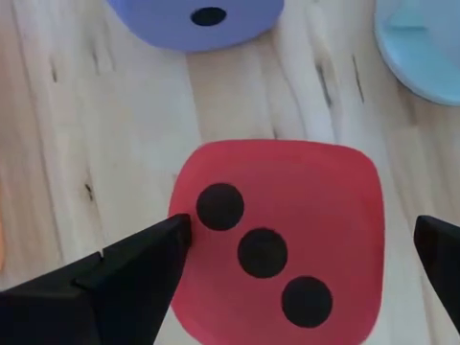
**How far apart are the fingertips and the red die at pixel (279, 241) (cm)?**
Roughly 1 cm

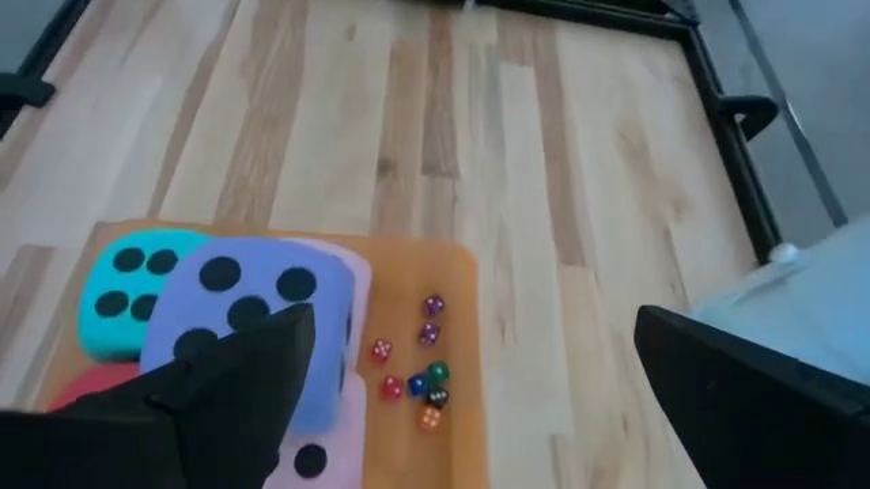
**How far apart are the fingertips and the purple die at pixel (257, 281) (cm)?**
Roughly 12 cm

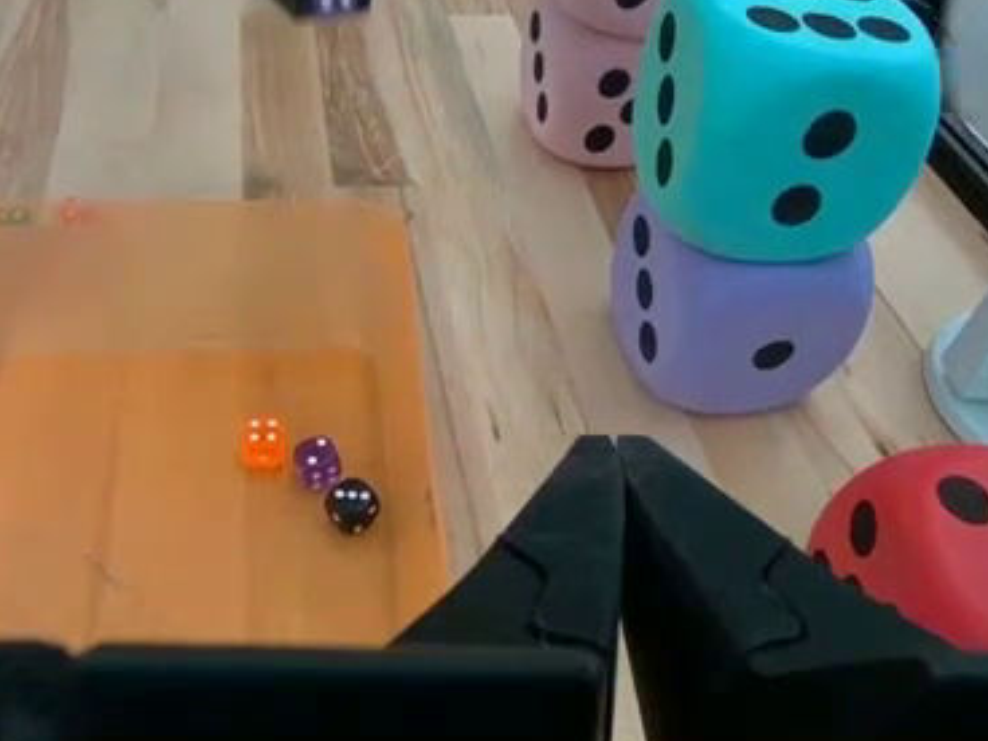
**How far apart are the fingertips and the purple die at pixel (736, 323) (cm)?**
Roughly 23 cm

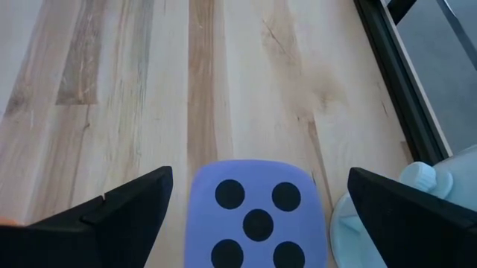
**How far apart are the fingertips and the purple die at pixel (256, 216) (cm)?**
Roughly 4 cm

